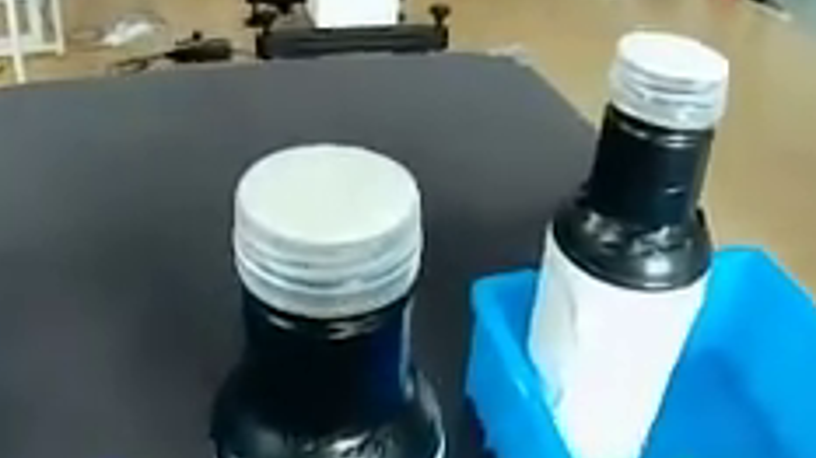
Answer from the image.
**Question:** Which of these is longer in real life, the cap at <323, 215> or the bottle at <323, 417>?
**Answer:** The bottle

**Question:** With respect to the image's vertical axis, is the cap at <323, 215> displaced down or up from the bottle?
**Answer:** Up

